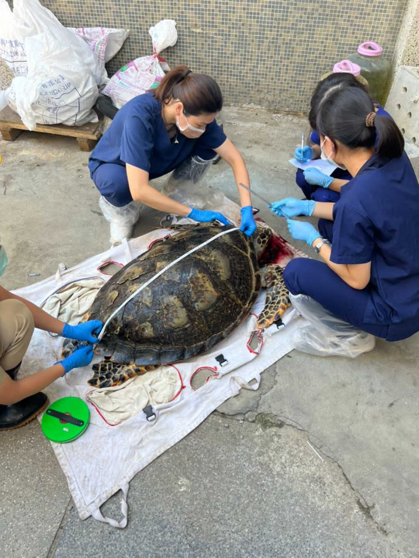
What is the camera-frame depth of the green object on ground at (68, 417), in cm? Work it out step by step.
Opposite edges: (41, 420), (89, 420)
Physical span across the view ≈ 22.5 cm
Span in pixels = 89 − 41 = 48 px
Focal length ≈ 380 px
Distance = focal length × physical span ÷ span in pixels = 380 × 22.5 ÷ 48 = 178.1 cm
